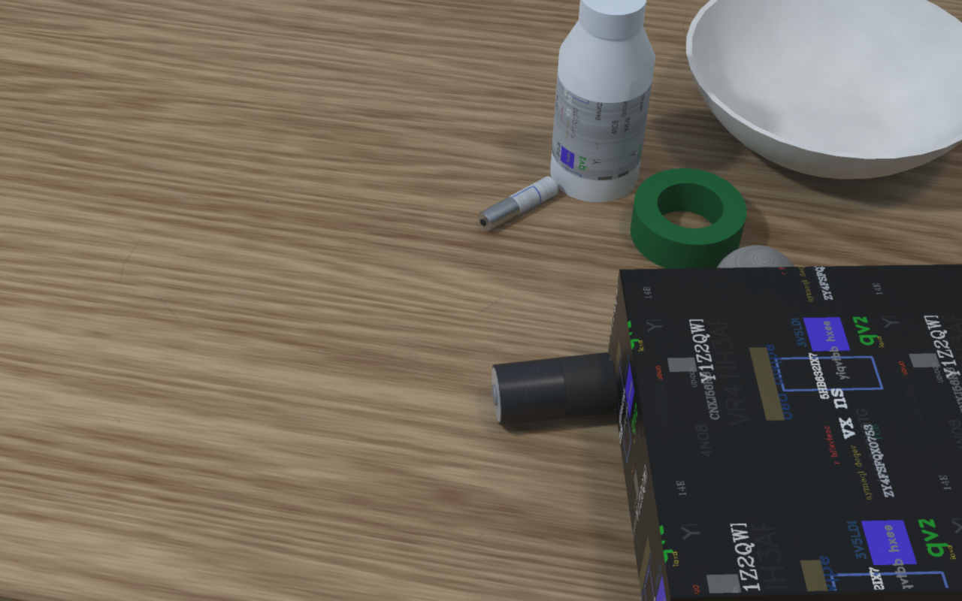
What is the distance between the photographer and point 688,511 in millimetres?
435

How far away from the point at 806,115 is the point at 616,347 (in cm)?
22.0

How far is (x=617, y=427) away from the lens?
529 millimetres

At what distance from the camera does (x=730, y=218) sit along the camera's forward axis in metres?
0.590

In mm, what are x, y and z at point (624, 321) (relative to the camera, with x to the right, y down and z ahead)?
(59, 9, 503)

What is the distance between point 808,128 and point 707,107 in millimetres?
55

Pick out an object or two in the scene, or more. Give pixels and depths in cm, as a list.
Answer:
- battery (554, 388): 51.3 cm

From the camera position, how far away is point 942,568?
1.382 feet

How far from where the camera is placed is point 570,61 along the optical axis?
1.890 ft

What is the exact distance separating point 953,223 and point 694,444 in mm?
245

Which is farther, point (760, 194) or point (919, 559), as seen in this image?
point (760, 194)

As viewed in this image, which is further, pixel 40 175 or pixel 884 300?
pixel 40 175

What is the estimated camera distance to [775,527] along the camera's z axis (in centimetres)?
43.1

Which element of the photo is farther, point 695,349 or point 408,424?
point 408,424

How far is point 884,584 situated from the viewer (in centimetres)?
41.7

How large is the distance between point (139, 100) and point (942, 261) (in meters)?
0.428

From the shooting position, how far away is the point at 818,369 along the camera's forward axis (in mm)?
480

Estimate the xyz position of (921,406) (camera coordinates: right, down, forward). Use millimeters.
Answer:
(167, 40, 468)
